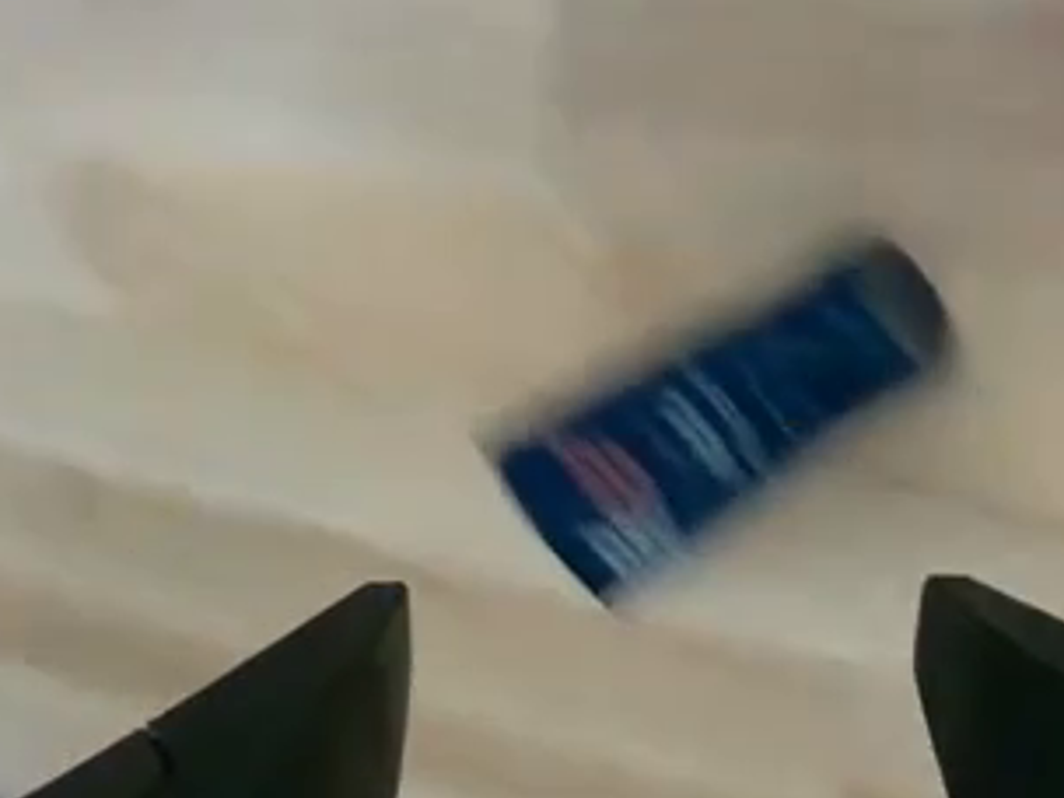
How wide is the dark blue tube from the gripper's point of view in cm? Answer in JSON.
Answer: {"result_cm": 3}
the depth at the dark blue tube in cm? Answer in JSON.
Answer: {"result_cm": 24}
